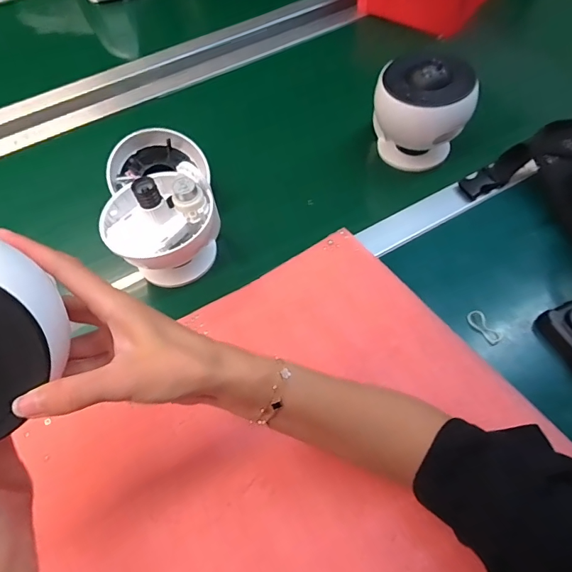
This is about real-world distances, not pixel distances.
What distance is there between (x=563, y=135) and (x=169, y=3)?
3.644ft

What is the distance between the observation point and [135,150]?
53.2 centimetres

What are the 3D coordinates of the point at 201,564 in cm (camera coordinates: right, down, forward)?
(-6.6, 21.7, 32.9)

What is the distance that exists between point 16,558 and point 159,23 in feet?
4.303

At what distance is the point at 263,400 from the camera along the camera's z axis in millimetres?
268

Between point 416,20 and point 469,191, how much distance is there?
0.399 meters

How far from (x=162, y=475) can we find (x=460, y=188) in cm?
45.8

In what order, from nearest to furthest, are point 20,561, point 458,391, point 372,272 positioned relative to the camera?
point 20,561
point 458,391
point 372,272

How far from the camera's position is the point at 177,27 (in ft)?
3.968

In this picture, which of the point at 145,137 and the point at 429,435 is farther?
the point at 145,137

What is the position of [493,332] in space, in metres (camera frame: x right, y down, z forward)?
(0.209, 0.047, 0.425)

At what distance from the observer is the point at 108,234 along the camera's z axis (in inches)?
17.37

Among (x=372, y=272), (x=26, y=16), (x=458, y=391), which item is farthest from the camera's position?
(x=26, y=16)

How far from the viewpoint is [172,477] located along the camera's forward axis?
35.9 centimetres

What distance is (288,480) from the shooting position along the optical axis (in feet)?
1.165

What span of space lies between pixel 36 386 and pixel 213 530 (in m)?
0.201

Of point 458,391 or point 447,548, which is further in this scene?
point 458,391

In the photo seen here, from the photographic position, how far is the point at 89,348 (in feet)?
0.931

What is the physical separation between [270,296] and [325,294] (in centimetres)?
6.1

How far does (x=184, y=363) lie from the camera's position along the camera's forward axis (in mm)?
239

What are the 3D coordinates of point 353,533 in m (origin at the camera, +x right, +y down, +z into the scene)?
(0.053, 0.195, 0.333)

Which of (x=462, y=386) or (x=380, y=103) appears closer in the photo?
(x=462, y=386)

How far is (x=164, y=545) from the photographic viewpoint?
338 mm
